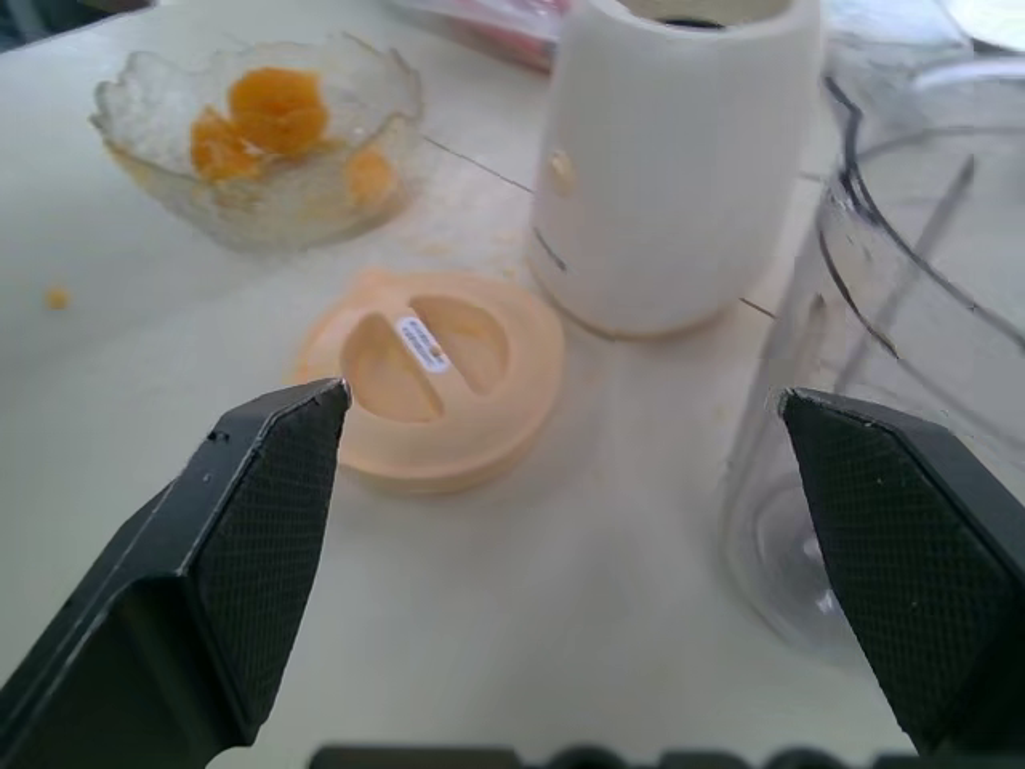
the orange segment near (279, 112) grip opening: 6.1 centimetres
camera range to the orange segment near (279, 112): 41.2 centimetres
